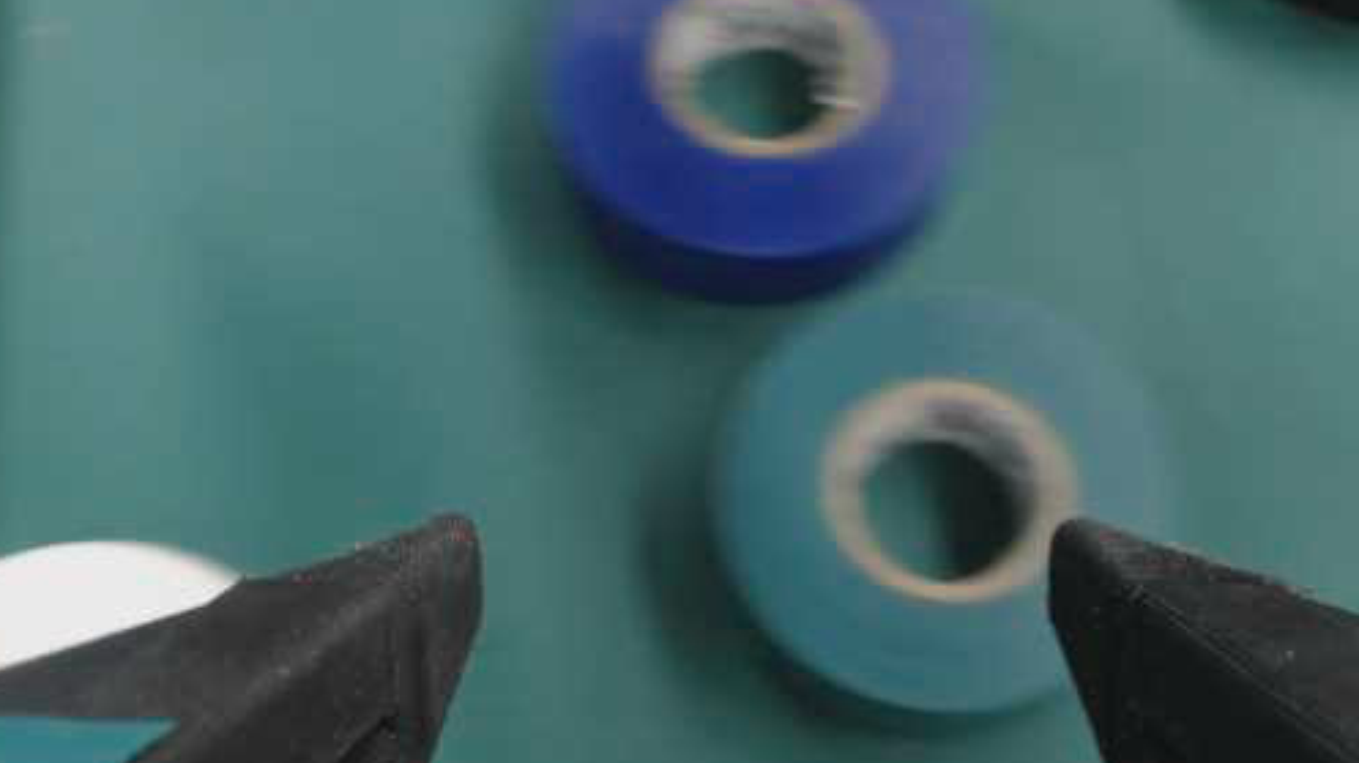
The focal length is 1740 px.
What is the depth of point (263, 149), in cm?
30.6
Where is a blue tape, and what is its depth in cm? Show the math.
Location: (728, 225)
Edges: (570, 1), (939, 186)
Span in the image = sqrt((939 - 570)**2 + (186 - 1)**2) = 413 px
Physical span ~ 7.2 cm
Depth = focal length * physical span / span in the image = 1740 * 7.2 / 413 = 30.3 cm
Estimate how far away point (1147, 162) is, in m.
0.314
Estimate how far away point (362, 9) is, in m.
0.317
